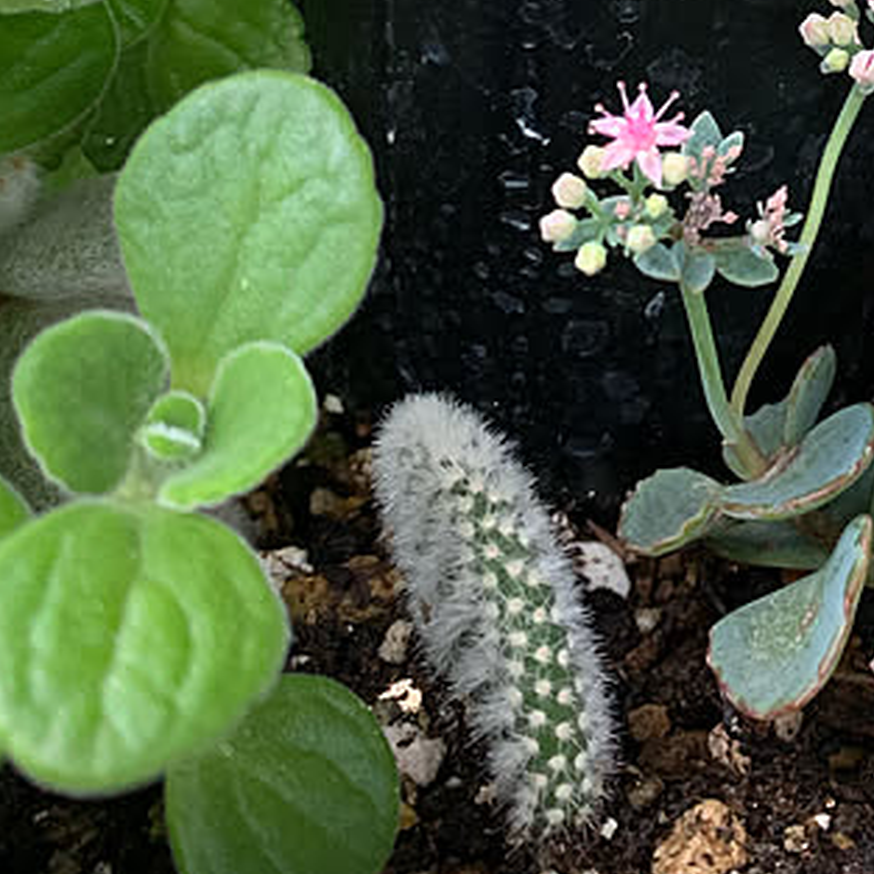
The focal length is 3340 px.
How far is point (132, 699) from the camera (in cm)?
27.3
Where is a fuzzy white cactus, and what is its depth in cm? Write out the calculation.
Pixel: (495, 610)
Opposite edges: (417, 397), (573, 822)
Size in the image = sqrt((573 - 417)^2 + (822 - 397)^2) = 453 px
True size: about 4.7 cm
Depth = focal length * true size / size in the image = 3340 * 4.7 / 453 = 34.7 cm
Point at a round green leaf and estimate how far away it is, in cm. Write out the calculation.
Pixel: (247, 219)
Opposite edges: (191, 389), (294, 76)
Size in the image = sqrt((294 - 191)^2 + (389 - 76)^2) = 330 px
True size: about 3.0 cm
Depth = focal length * true size / size in the image = 3340 * 3.0 / 330 = 30.4 cm
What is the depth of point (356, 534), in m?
0.379
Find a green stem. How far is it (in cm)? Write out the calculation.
Pixel: (802, 249)
Opposite edges: (735, 411), (858, 90)
Size in the image = sqrt((858 - 735)^2 + (411 - 90)^2) = 344 px
True size: about 3.5 cm
Depth = focal length * true size / size in the image = 3340 * 3.5 / 344 = 34.0 cm
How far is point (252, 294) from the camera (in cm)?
30.5
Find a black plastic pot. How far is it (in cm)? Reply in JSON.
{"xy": [598, 4], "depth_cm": 35.1}
